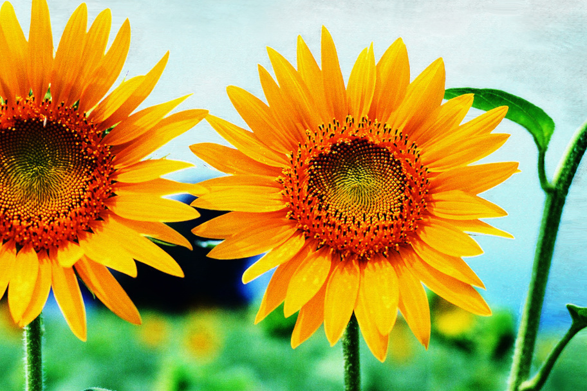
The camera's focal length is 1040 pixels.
1. Estimate depth: the green leaf @ (514,112).
Somewhere near 0.607 meters.
2. I'd like the distance from the camera to the spot at (535,296).
Approximately 0.595 meters.
3. From the camera, how far is the sunflower @ (38,164)?
Estimated at 0.598 meters.
4. I need to know: is the spot at (263,150) over 0.4 meters from the camera? Yes or no?
Yes
5. Please report the distance between the lens and the orange flower center @ (37,172).
About 0.597 meters.
6. the depth at the spot at (0,50)?
The depth is 0.577 meters.
7. Estimate the camera's range to the yellow petal @ (39,46).
That's 0.584 meters.
